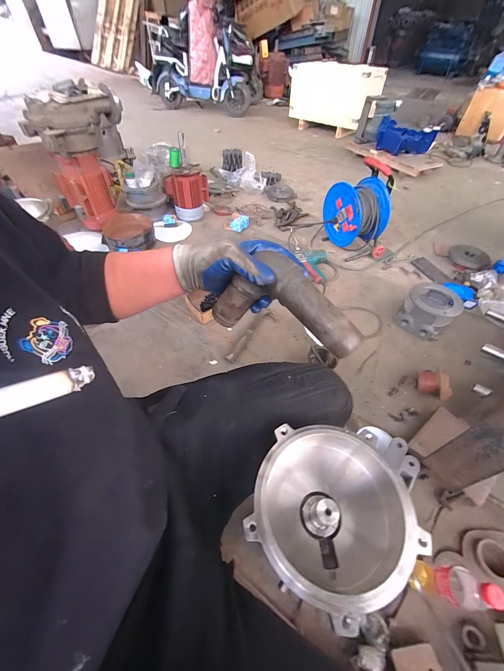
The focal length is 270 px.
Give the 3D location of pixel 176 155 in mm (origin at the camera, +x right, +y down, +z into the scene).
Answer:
(-403, -955, 1444)

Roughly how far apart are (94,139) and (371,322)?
4.907 feet

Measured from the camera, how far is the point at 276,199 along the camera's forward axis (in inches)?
72.91

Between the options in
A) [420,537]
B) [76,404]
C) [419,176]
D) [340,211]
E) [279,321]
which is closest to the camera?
[76,404]

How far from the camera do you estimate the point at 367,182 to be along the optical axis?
133.4cm

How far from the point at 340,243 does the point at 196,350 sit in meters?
0.953

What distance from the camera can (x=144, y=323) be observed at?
1136 mm

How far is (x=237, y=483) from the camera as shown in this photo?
1.367 feet

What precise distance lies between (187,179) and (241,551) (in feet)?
5.255

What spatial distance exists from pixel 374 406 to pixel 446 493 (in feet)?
0.943

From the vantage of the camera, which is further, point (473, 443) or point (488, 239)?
point (488, 239)

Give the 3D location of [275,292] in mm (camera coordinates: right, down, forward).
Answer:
(30, -57, 356)

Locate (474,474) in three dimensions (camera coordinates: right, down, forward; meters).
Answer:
(0.537, 0.336, 0.657)

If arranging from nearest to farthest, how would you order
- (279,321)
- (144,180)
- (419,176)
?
(279,321) < (144,180) < (419,176)

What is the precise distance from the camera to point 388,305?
1226 millimetres

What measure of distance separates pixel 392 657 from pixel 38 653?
69.8 centimetres

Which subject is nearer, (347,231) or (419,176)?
(347,231)

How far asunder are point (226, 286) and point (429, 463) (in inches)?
30.32

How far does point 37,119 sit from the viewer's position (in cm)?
116.0

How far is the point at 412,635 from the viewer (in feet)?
1.870

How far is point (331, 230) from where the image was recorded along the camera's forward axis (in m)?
1.469

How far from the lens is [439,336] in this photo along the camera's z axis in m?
1.113

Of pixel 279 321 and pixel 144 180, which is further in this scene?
pixel 144 180
